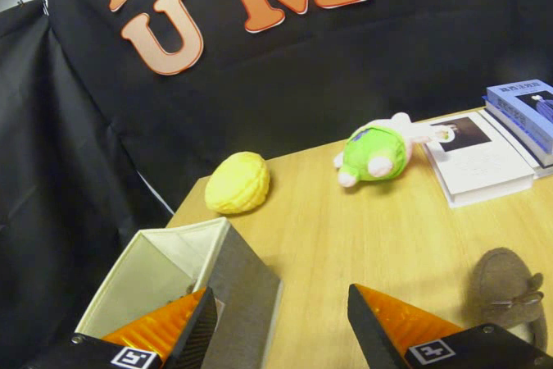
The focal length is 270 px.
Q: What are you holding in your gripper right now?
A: Nothing; the gripper is empty
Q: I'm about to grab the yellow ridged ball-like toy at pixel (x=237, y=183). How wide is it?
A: ~148 millimeters.
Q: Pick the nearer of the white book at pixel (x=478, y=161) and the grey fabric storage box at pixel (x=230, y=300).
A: The grey fabric storage box.
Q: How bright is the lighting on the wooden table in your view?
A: Bright and well lit
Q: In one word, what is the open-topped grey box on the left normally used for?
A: Storage
